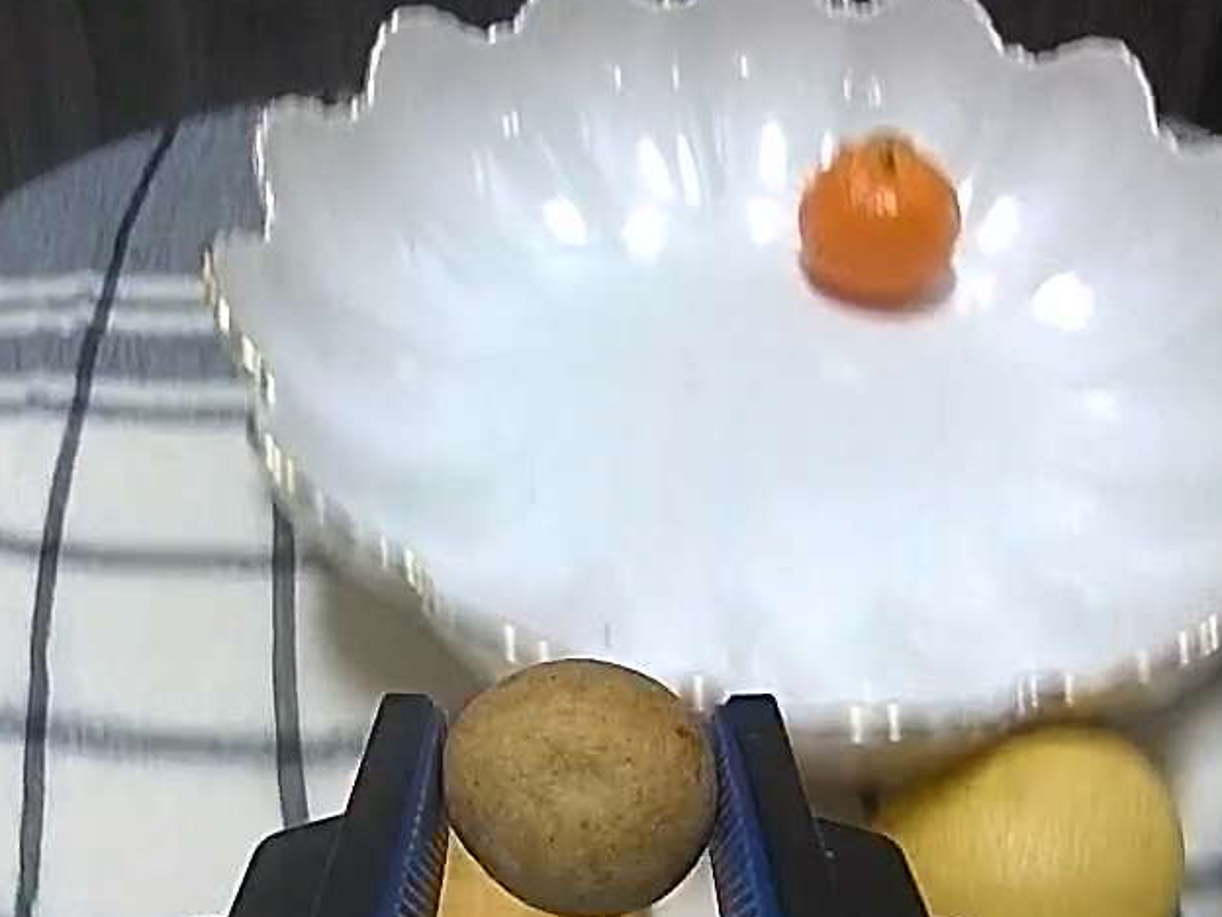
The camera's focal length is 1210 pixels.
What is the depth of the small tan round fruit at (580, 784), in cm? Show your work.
Physical size ~ 2.4 cm
Edge pixels: (580, 661), (580, 916)
Size in pixels = 916 - 661 = 255 px
Depth = focal length * physical size / size in pixels = 1210 * 2.4 / 255 = 11.4 cm
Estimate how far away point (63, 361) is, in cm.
34.1
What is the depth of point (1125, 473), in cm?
29.1
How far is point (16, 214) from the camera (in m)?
0.397
